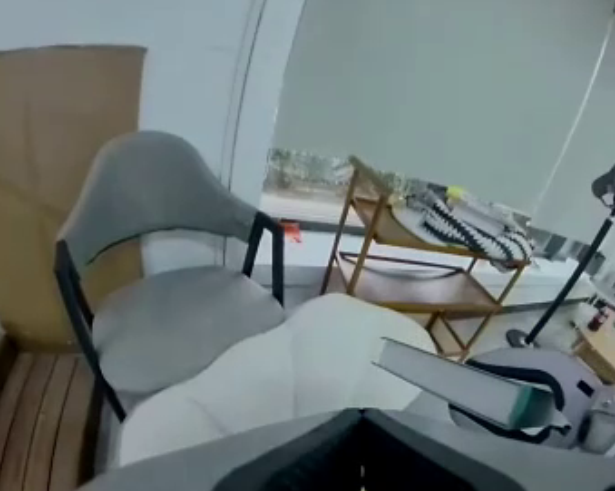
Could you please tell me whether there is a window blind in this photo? Yes, a large pale blind covers much of the window.
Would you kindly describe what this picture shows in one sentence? A tilted indoor view shows a grey chair with dark arms, a rounded white piece of furniture, and a wooden shelf unit in front of a window with a pale blind.
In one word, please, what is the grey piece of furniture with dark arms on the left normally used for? Sitting
Estimate how far from the lens the point near (478, 383) is. Tell me briefly. Roughly 0.164 metres.
